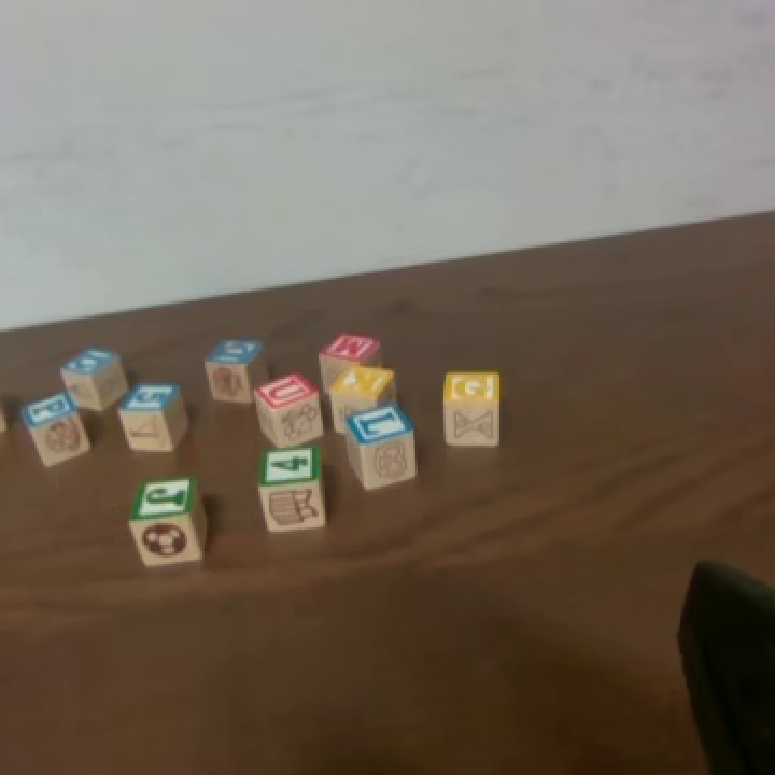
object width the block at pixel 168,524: 3.5 centimetres
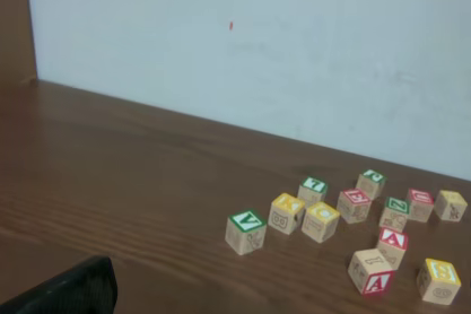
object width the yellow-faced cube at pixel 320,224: 4.0 centimetres
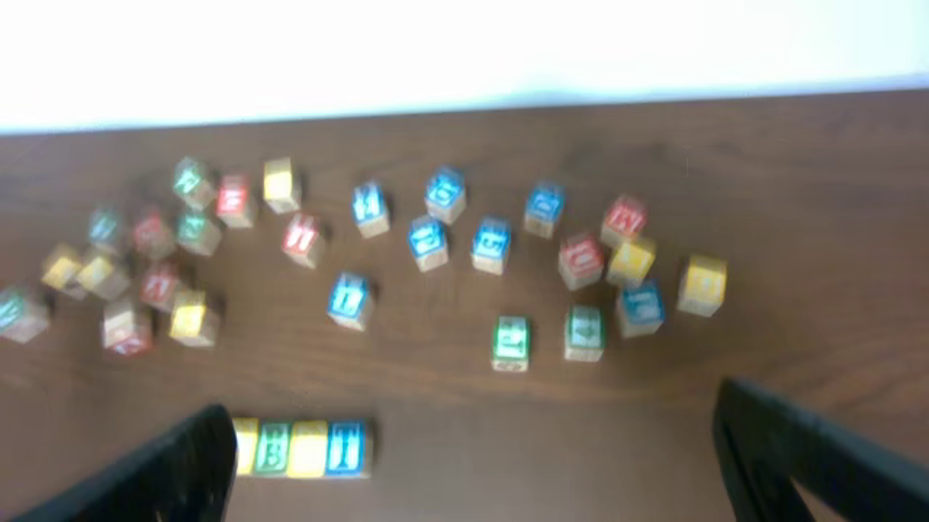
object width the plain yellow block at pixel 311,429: 3.0 centimetres
